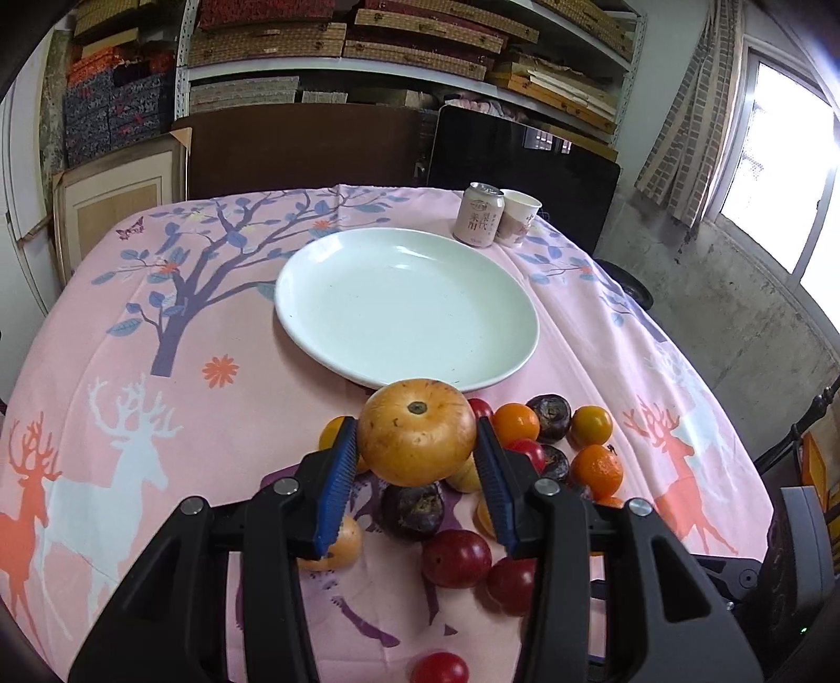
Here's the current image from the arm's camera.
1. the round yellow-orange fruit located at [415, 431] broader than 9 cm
no
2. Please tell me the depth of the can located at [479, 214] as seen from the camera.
44.2 cm
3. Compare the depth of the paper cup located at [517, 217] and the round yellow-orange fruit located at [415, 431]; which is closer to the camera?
the round yellow-orange fruit
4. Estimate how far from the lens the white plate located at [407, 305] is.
33.3 cm
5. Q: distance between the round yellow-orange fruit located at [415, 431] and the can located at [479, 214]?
41.5 cm
